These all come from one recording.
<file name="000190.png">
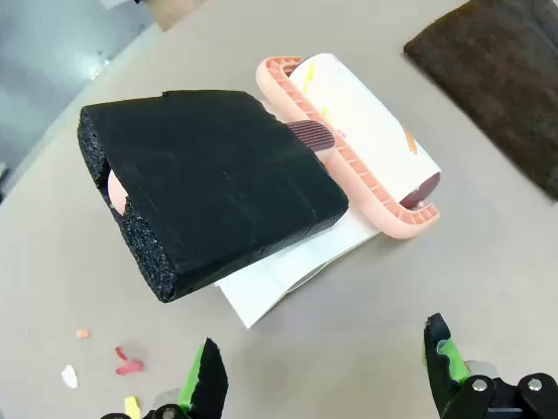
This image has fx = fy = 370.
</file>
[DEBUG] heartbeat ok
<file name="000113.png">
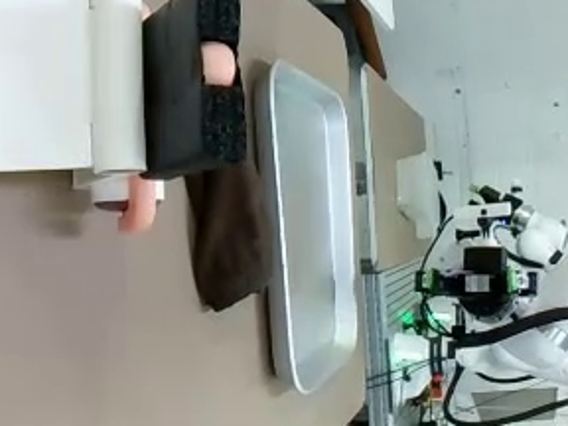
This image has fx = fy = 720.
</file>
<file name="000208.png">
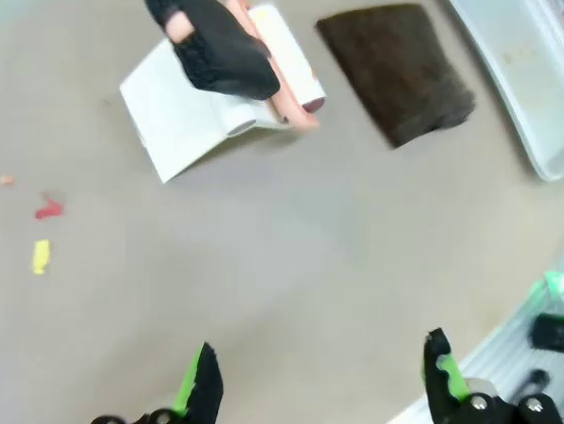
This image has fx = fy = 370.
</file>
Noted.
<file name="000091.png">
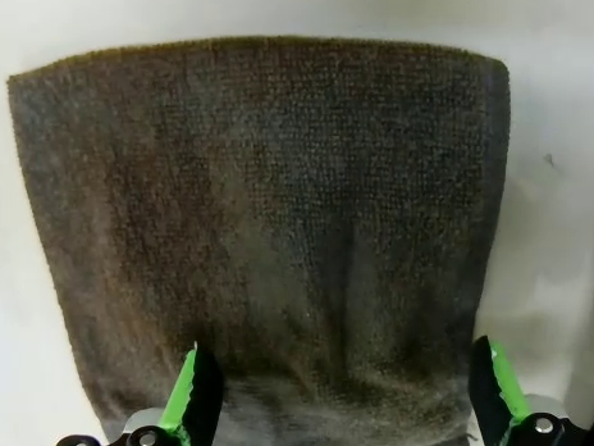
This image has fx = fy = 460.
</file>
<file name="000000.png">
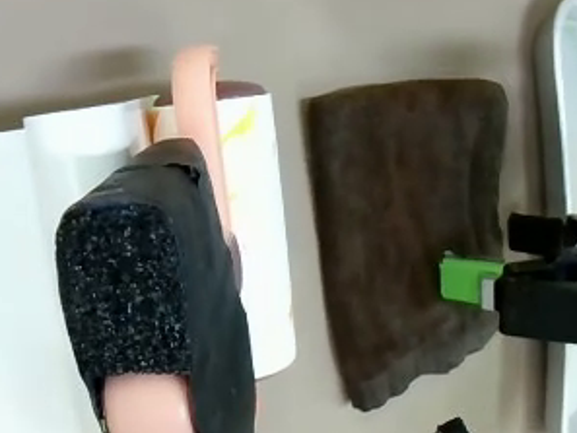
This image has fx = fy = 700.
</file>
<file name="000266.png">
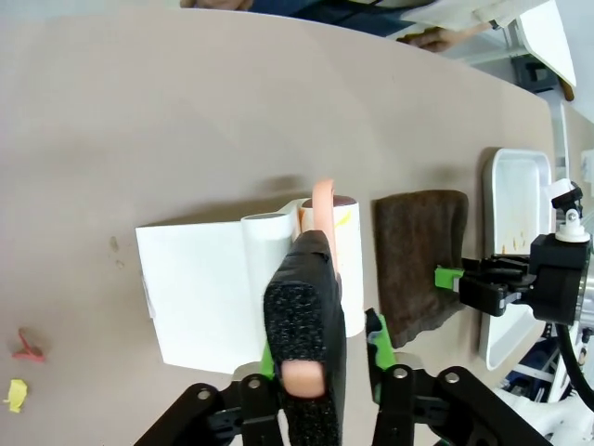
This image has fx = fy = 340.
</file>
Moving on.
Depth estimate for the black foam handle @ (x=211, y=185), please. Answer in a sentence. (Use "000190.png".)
The black foam handle @ (x=211, y=185) sits about 0.117 m away.
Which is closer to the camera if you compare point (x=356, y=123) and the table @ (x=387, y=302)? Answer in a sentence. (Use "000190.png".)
Point (x=356, y=123) is the nearer one.
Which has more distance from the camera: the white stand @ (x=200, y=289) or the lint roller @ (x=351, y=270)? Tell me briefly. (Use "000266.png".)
The lint roller, I'd say.
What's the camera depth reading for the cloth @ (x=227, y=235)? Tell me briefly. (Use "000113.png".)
Maybe 0.593 m.
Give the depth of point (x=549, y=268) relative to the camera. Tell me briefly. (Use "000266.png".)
Roughly 0.266 m from the viewpoint.
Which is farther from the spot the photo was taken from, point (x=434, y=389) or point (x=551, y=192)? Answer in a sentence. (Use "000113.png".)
The farther one is point (x=551, y=192).
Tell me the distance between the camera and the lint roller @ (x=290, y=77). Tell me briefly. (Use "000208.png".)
About 0.296 m from the camera.
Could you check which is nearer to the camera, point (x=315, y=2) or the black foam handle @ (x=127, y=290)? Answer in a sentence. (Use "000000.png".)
Pretty sure it's the black foam handle @ (x=127, y=290).
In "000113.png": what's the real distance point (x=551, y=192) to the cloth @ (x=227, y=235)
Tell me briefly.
Approximately 3.177 m.
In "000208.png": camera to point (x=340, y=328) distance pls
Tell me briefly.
Roughly 0.346 m.
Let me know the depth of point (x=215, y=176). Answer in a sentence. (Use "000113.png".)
I'd say 0.581 m.
